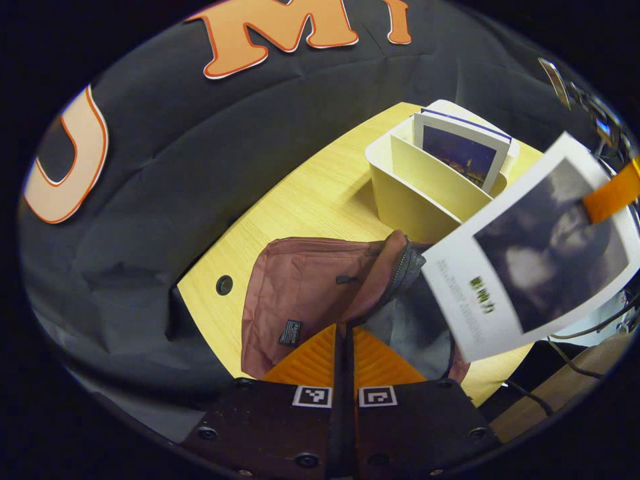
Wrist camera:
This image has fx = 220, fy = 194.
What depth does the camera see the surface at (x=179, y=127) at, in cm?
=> 25.8 centimetres
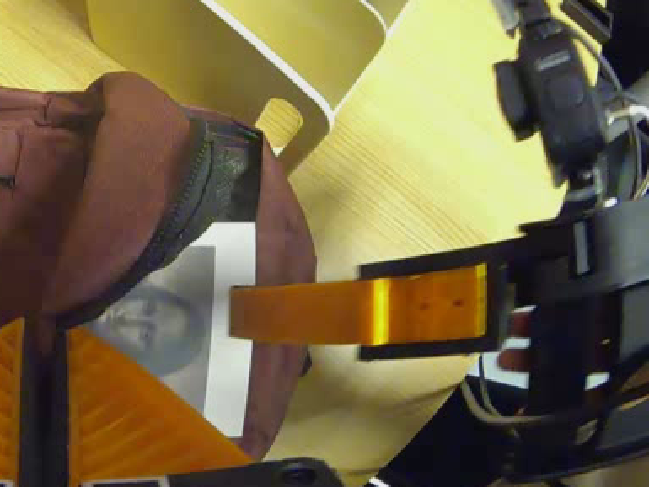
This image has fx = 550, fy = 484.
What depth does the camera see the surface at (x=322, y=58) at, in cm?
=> 41.5 centimetres
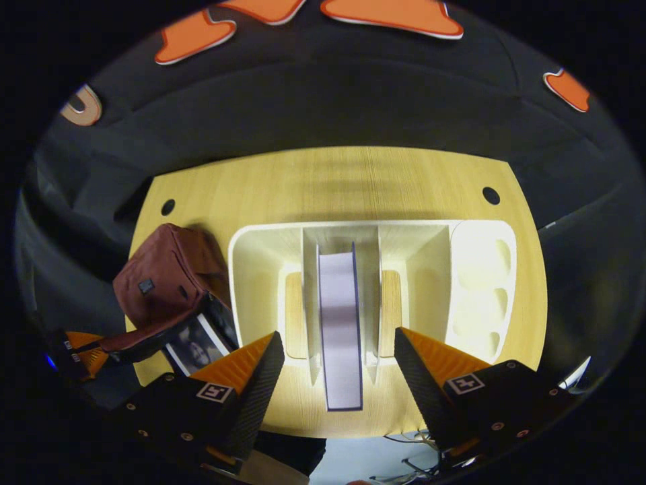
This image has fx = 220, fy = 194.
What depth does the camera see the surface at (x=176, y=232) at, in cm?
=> 32.5 centimetres
